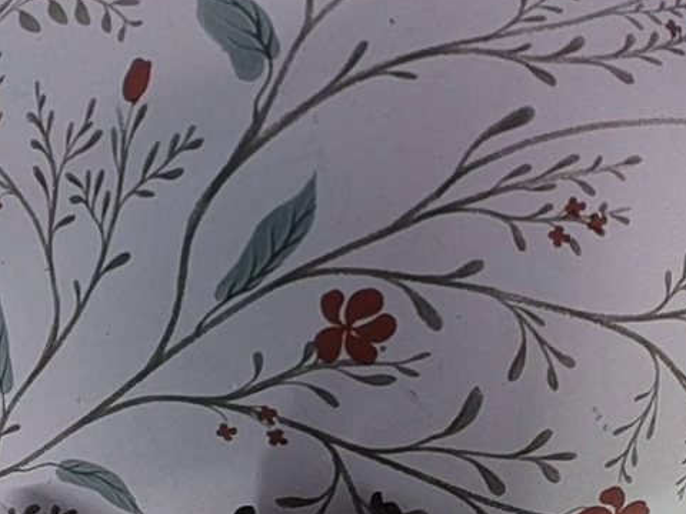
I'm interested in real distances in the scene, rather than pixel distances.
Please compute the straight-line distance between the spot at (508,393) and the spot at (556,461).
Around 20 millimeters.
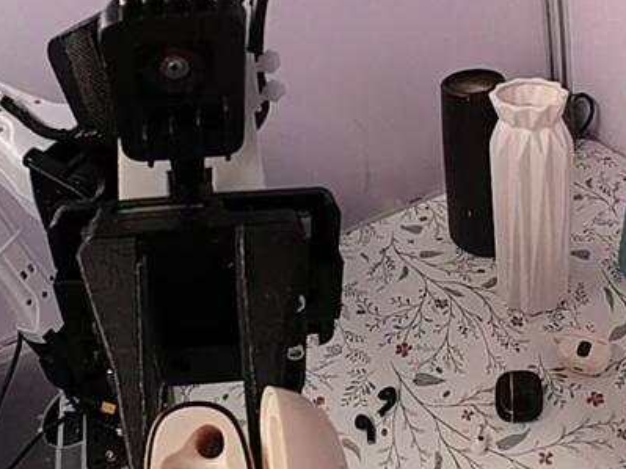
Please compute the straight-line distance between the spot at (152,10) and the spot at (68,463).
Around 567 millimeters.
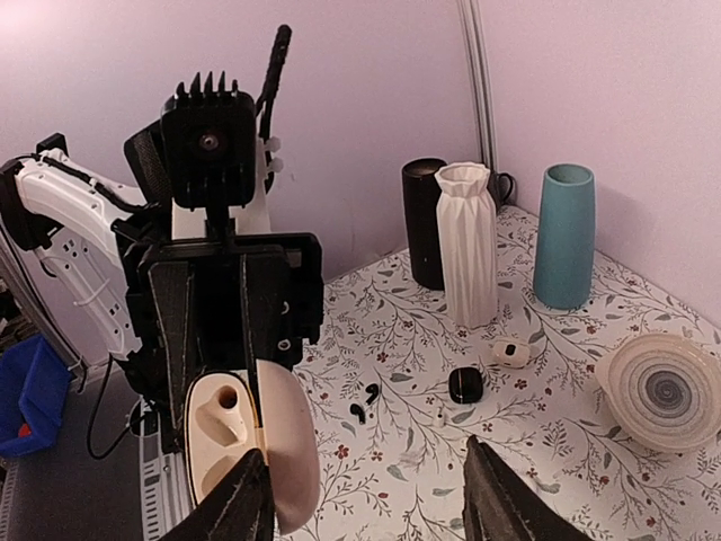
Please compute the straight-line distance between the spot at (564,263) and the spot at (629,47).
Around 341 millimeters.
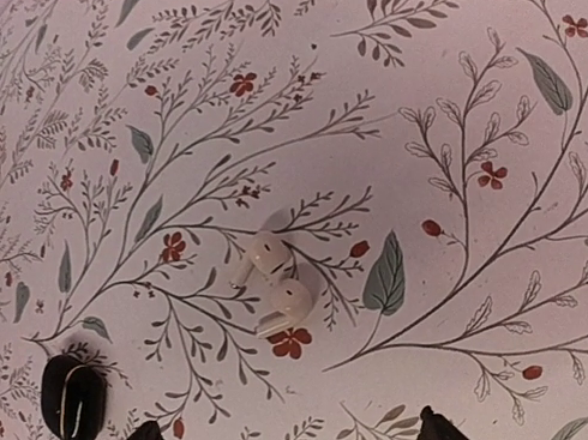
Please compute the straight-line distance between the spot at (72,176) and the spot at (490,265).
Around 244 millimeters.
